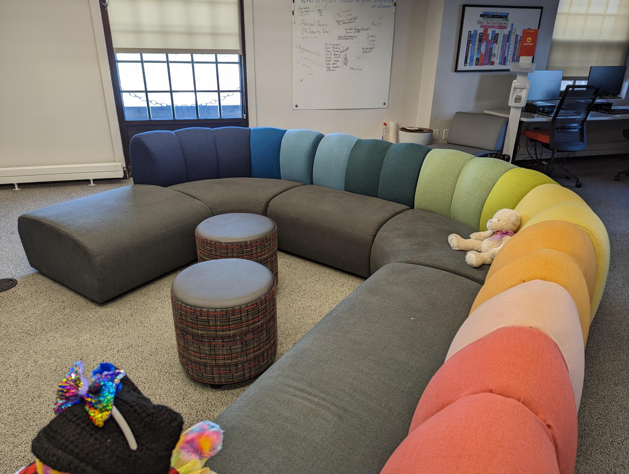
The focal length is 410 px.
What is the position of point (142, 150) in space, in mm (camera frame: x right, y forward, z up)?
(-1227, 2914, 616)

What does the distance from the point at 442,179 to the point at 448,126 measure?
2.79 meters

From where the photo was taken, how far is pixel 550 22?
507 centimetres

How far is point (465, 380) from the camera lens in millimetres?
825

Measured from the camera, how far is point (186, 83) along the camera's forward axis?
4461 mm

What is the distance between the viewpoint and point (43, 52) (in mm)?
3842

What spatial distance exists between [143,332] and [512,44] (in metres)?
5.19

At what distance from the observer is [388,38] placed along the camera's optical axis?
470 cm

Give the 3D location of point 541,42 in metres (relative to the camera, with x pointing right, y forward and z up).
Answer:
(2.86, 5.13, 2.45)

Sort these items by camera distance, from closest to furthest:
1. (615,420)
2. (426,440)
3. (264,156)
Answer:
(426,440)
(615,420)
(264,156)

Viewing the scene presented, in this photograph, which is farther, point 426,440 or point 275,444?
point 275,444

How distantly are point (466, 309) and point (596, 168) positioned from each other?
16.3ft

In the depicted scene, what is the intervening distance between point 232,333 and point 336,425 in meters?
0.64

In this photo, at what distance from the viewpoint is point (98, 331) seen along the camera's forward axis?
2.04 meters

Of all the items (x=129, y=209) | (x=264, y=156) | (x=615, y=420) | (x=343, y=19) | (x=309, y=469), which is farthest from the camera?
(x=343, y=19)

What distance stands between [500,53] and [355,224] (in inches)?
151

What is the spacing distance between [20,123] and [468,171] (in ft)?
13.6

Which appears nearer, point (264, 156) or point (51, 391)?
point (51, 391)

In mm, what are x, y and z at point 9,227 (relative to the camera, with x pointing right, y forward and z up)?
(-2403, 3209, 72)

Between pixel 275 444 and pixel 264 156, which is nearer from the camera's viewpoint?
pixel 275 444

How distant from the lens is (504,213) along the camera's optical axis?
6.69 ft

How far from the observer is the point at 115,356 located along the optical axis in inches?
73.9

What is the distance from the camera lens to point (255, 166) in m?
3.34
